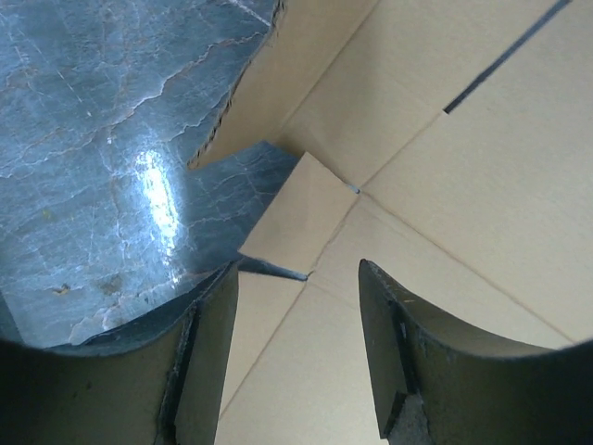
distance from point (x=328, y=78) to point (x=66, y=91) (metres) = 0.125
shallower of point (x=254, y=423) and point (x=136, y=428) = point (x=136, y=428)
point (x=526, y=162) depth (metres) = 0.226
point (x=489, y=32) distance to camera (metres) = 0.199
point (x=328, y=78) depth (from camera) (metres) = 0.187
